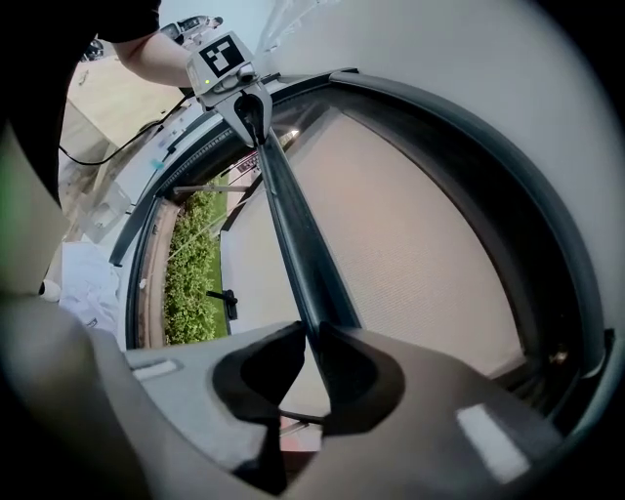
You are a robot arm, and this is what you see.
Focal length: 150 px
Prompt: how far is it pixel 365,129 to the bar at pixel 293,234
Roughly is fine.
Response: Estimated: 16 in.

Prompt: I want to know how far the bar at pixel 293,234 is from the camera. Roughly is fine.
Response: Maybe 6 in.

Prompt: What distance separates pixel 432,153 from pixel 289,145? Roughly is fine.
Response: approx 18 in

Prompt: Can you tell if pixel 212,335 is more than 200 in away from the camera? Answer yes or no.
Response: No

